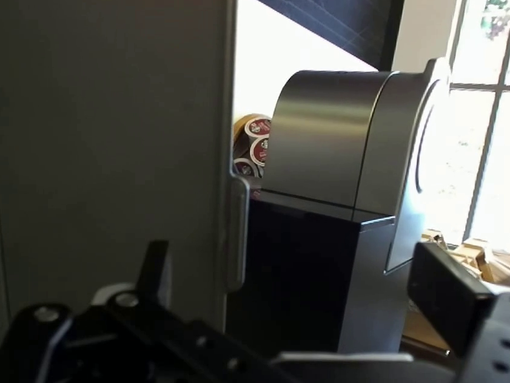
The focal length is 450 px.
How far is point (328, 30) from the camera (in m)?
2.692
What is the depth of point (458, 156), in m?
3.166
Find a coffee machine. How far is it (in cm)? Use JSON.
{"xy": [301, 235], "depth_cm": 31.2}
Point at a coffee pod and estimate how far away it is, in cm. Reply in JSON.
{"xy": [255, 149], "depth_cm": 64.9}
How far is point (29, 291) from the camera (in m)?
0.214
